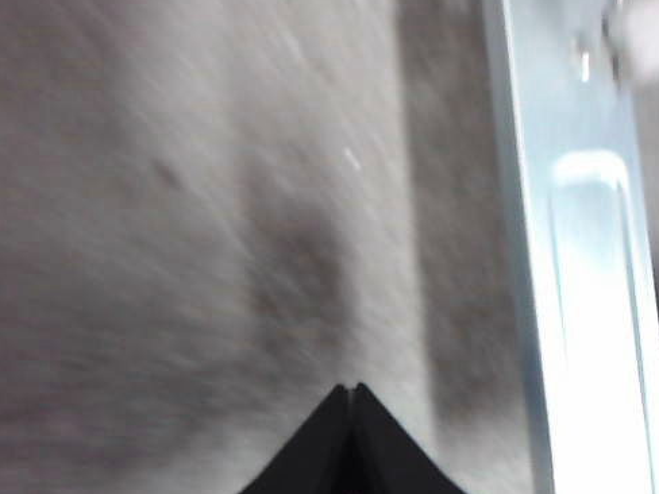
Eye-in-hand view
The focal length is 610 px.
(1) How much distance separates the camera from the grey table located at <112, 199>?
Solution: about 11.8 cm
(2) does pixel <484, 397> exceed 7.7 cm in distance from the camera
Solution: yep
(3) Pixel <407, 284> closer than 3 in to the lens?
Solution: nope
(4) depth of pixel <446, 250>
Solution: about 14.7 cm
